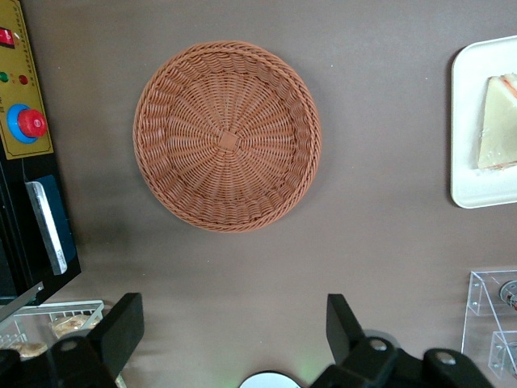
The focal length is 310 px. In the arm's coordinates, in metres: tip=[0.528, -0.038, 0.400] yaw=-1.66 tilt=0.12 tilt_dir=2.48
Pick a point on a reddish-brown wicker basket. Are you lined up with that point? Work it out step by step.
Reddish-brown wicker basket: at (227, 131)
Spot straight below the gripper: (266, 169)
Error right in the picture ≈ -0.064 m
Error up in the picture ≈ 0.066 m
Picture right, in the arm's axes = (cos(yaw), sin(yaw)) = (cos(-1.66), sin(-1.66)) = (-0.089, -0.996)
Picture up, in the arm's axes = (-sin(yaw), cos(yaw)) = (0.996, -0.089)
Move = error right × picture right + error up × picture up = -0.064 × (-0.089, -0.996) + 0.066 × (0.996, -0.089) = (0.071, 0.058) m
New position = tip + move = (0.528, -0.038) + (0.071, 0.058) = (0.599, 0.020) m
Distance to move = √(0.071² + 0.058²) = 0.092 m
Lined up (within 0.02 m)? 0.092 ≥ 0.02, so no
